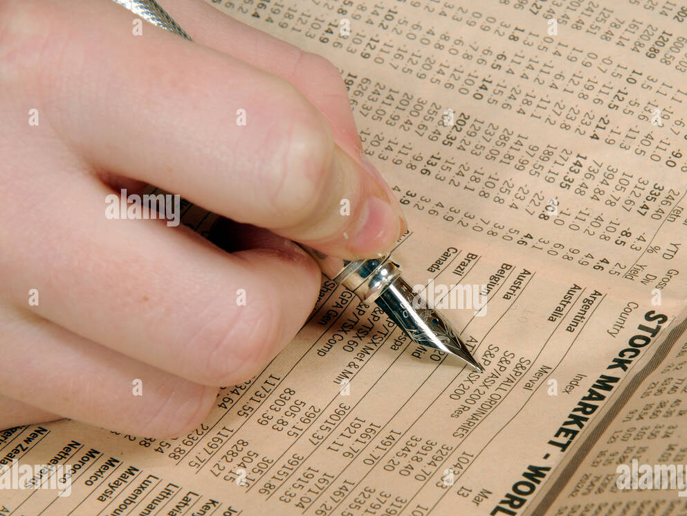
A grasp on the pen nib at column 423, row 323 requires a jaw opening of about 0.6 centimetres.
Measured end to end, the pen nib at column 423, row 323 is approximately 2.0 centimetres.
